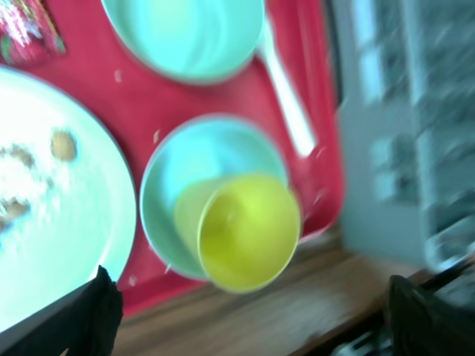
end effector lateral offset to the yellow cup	Right 0.1 inches.
the pale blue plate near x=52, y=250 left-right relation to gripper	Left.
fingertip approach distance the yellow cup	4.9 inches.
the pale blue plate near x=52, y=250 distance to camera	8.6 inches.
